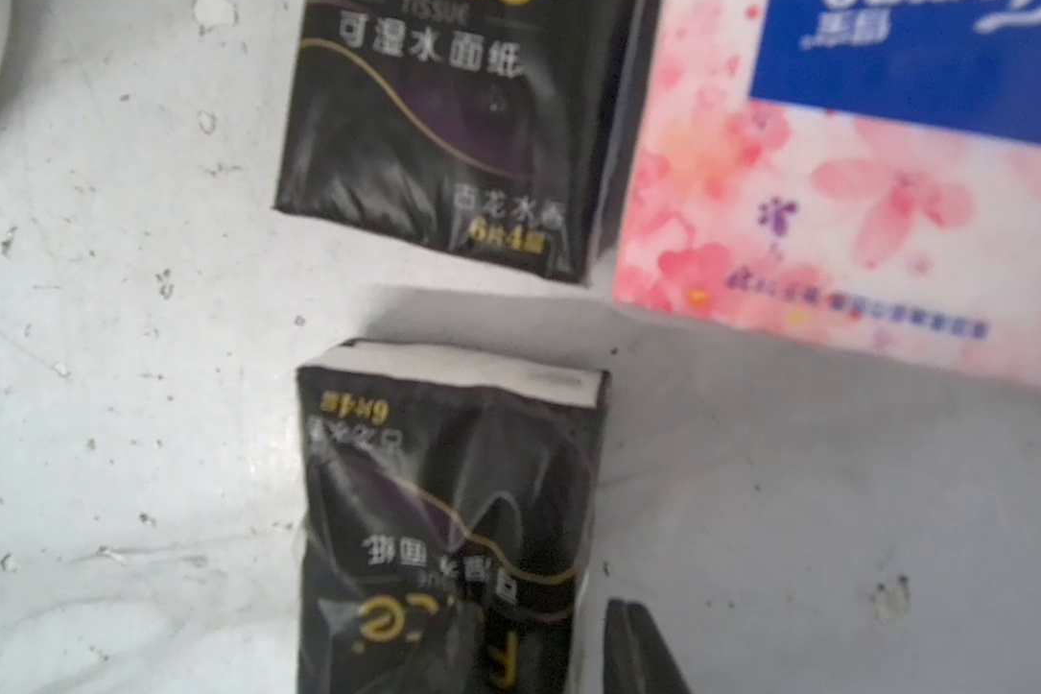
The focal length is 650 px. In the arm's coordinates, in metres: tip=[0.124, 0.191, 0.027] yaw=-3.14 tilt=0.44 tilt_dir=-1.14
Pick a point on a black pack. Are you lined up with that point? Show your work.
Black pack: at (443, 495)
Spot straight below the gripper: (549, 641)
Offset right in the image ~ -0.014 m
Offset up in the image ~ 0.021 m
Image right, in the arm's axes = (cos(yaw), sin(yaw)) = (cos(-3.14), sin(-3.14)) = (-1.000, -0.002)
Image up, in the arm's axes = (-sin(yaw), cos(yaw)) = (0.002, -1.000)
Move = offset right * image right + offset up * image up = -0.014 * (-1.000, -0.002) + 0.021 * (0.002, -1.000) = (0.014, -0.021) m
Goal = tip + move = (0.124, 0.191) + (0.014, -0.021) = (0.138, 0.170) m
Distance to move = sqrt(0.014**2 + (-0.021)**2) = 0.025 m
Lined up (within 0.02 m)? 0.025 >= 0.02, so no
